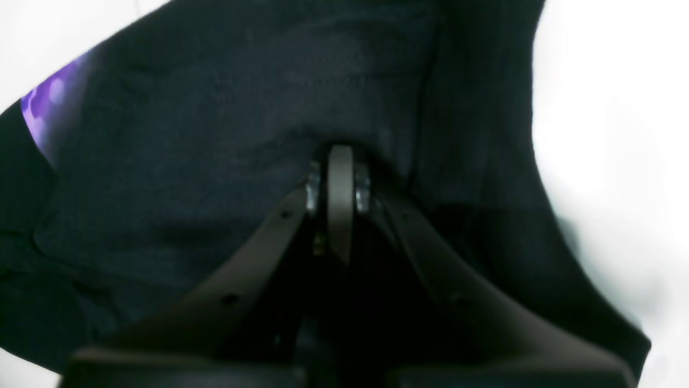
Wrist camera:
### What depth does the camera see the point at (273, 257) at? I need it in inches.
2.7 inches.

### What depth does the camera see the point at (223, 323) at? I need it in inches.
2.0 inches.

### What depth does the camera see the point at (24, 61) at? I need it in inches.
6.9 inches.

### What depth does the camera see the point at (621, 255) at? I need it in inches.
4.1 inches.

### What depth does the camera see the point at (624, 157) at? I need it in inches.
4.0 inches.

### What depth does the camera see the point at (597, 146) at? I need it in inches.
4.1 inches.

### Please report the distance between the lens and the point at (614, 235). I need it in inches.
4.1 inches.

